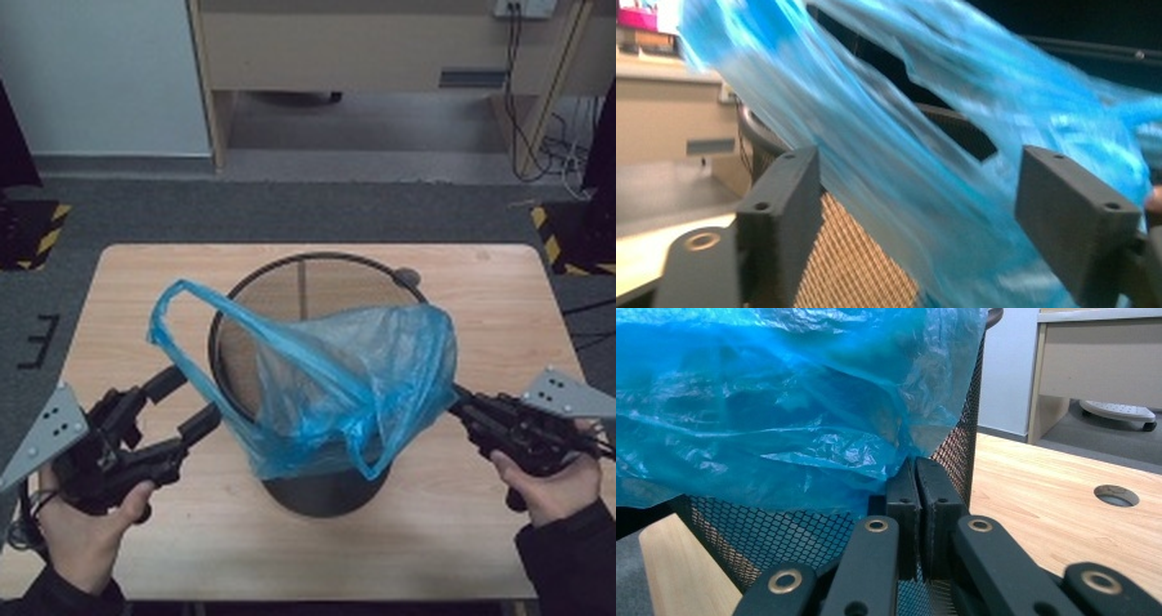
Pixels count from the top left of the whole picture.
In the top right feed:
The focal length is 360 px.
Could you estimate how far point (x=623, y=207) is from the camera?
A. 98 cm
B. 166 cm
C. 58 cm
B. 166 cm
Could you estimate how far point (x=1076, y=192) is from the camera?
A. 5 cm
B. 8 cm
B. 8 cm
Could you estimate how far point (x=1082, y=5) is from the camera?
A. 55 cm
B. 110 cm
B. 110 cm
